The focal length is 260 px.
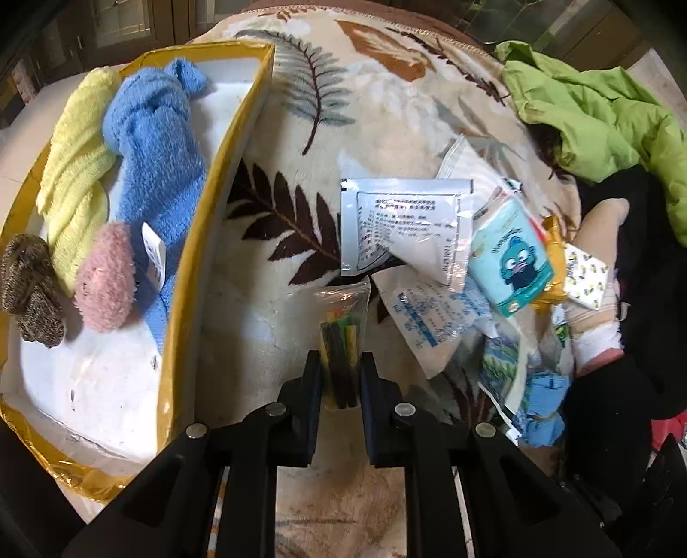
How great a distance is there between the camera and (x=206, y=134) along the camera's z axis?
0.145m

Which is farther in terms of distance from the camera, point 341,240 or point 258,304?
point 341,240

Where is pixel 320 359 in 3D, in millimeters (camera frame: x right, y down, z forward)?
(-9, 31, 117)

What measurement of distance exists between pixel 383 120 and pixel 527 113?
29.9 centimetres

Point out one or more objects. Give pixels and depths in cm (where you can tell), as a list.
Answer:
- yellow cloth (77, 163)
- blue towel (159, 141): 9.8 cm
- pink puff (105, 279)
- blanket (300, 107): 17.2 cm
- tissue pack (511, 262): 14.6 cm

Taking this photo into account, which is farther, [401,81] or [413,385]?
[401,81]

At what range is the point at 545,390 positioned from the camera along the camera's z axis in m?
0.156

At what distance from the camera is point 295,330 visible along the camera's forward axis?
0.141 meters

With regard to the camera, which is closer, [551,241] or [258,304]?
[258,304]

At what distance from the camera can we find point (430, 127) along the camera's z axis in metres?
0.198

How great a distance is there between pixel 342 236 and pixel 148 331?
0.126m

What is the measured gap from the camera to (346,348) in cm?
11.6

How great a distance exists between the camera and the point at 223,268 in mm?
137

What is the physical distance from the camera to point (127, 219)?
0.100m

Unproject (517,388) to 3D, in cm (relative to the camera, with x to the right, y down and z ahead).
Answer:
(13.5, 7.5, 16.0)

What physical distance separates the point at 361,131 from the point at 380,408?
0.624 ft

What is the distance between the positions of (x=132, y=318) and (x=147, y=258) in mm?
34

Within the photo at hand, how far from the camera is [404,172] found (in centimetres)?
17.7
